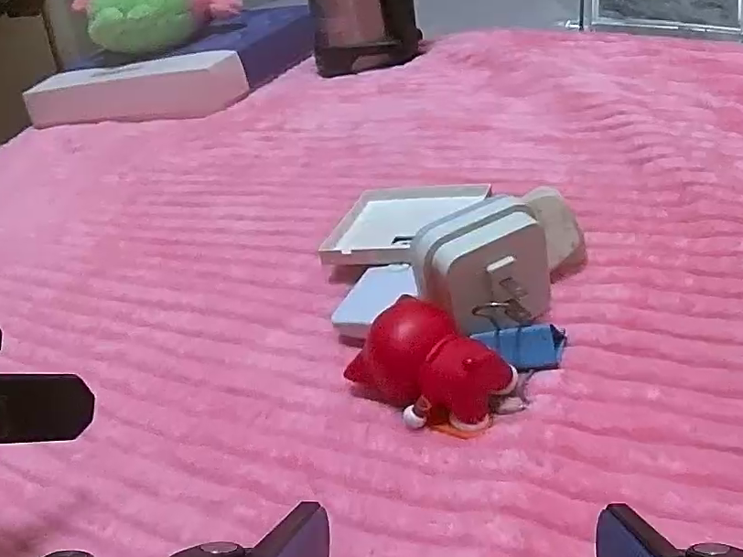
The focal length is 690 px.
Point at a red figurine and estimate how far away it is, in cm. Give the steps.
Position in the image: (416, 362)
Endpoints: (371, 326), (490, 416)
Size in pixels = sqrt((490 - 371)^2 + (416 - 326)^2) = 149 px
Actual size ≈ 6.7 cm
Depth = focal length * actual size / size in pixels = 690 * 6.7 / 149 = 31.0 cm
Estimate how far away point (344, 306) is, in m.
0.356
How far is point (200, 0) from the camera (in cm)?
74.1
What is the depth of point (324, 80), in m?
0.704
